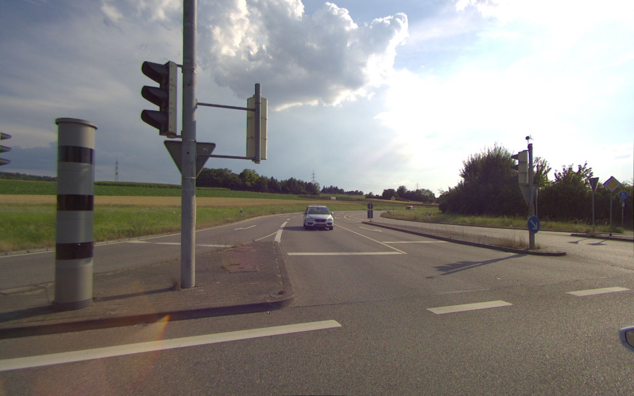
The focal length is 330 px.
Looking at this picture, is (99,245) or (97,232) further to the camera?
(97,232)

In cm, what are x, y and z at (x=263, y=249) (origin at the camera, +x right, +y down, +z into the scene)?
(-164, 137, 948)

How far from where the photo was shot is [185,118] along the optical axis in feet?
17.6

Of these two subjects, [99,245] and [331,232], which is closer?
[99,245]

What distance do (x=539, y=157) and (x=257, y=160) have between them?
1652 inches

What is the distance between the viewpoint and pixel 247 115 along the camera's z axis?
6.05 m

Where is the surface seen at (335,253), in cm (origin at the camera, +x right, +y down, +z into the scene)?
(48, 151, 967)

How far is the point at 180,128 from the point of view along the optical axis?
17.6 ft

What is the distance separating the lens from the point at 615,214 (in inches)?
1132

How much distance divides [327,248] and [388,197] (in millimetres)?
43255

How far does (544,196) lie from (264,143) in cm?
3530

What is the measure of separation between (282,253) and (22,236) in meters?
8.58

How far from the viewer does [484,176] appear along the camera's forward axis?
43.4m

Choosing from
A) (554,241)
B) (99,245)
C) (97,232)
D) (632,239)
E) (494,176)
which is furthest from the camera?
(494,176)

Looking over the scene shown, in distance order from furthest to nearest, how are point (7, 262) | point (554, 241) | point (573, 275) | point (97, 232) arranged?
point (554, 241), point (97, 232), point (7, 262), point (573, 275)

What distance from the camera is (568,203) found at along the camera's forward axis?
3148 centimetres

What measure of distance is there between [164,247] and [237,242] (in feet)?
7.51

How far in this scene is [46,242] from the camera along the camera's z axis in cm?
1024

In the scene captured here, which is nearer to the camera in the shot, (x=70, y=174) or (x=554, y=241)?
(x=70, y=174)

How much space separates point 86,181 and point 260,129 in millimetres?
2860

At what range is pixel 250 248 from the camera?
9.46m

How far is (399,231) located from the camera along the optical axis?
718 inches

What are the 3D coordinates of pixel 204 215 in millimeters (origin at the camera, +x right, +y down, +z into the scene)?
(-8879, 1113, 25088)
